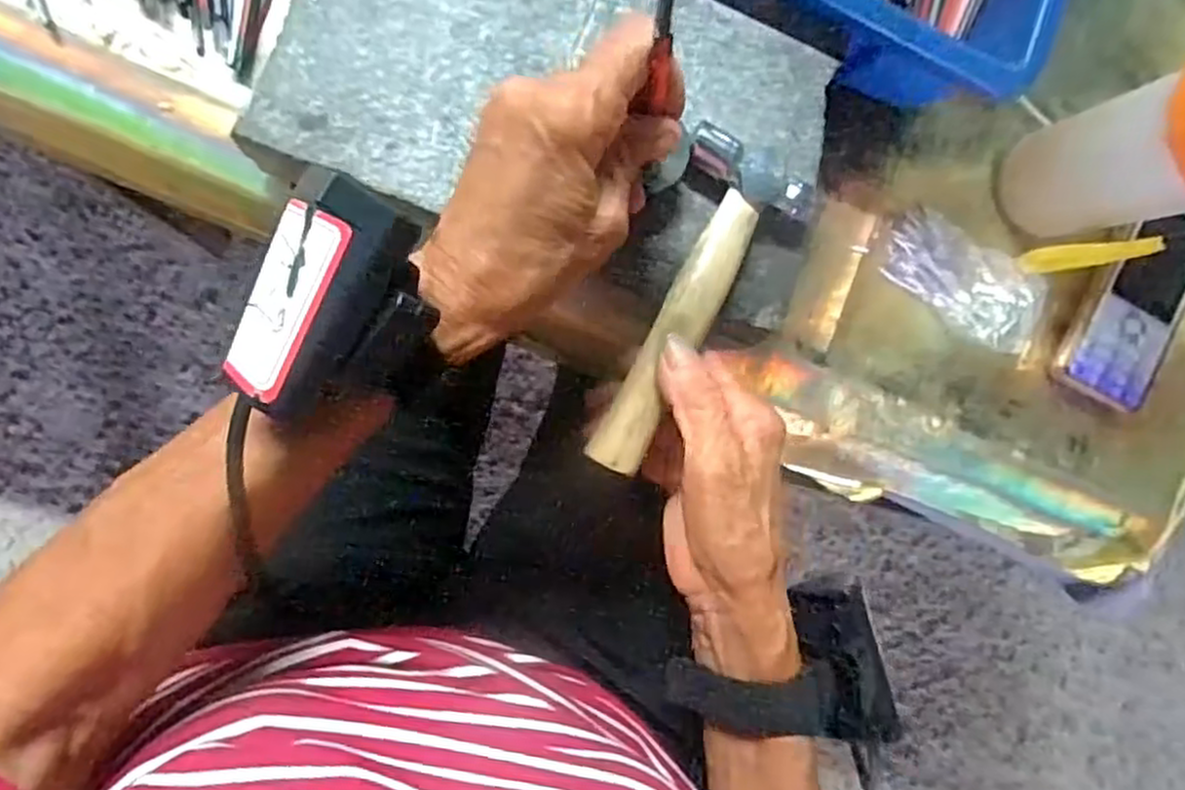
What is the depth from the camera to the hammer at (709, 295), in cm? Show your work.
Edges: (761, 179), (584, 454)
True size parallel to the image plane ≈ 14.1 cm
Apparent size = √((761 − 584)² + (454 − 179)²) = 327 px
Focal length ≈ 740 px
Distance from the camera = focal length × true size ÷ apparent size = 740 × 14.1 ÷ 327 = 31.9 cm
